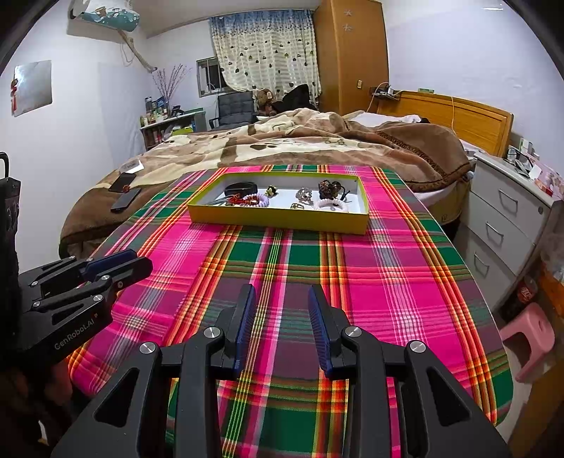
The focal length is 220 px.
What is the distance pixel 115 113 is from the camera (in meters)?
1.459

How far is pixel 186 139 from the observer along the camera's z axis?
1.370 m

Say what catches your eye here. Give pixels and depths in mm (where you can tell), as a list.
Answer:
- pink stool (529,338)
- plaid cloth (353,282): 224 mm
- shallow yellow box (279,220): 308 mm
- white nightstand (508,218)

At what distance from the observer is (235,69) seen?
2.064m

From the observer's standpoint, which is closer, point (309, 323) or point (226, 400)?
point (226, 400)

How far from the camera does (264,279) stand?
23.7 cm

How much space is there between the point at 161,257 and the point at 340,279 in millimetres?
243

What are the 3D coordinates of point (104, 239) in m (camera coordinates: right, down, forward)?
(-0.595, 0.011, 0.555)

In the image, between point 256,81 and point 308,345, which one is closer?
point 308,345

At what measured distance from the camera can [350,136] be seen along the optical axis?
1128mm

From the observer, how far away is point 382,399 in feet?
0.147

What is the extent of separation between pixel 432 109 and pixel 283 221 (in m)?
1.591

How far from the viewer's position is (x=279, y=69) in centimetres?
213.2

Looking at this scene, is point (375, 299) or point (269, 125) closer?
point (375, 299)

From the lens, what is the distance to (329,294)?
0.701 ft

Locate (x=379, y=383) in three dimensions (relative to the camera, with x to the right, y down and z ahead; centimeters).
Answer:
(3.1, 4.6, 5.1)

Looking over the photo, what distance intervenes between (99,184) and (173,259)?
2.601ft

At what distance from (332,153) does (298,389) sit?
0.852 metres
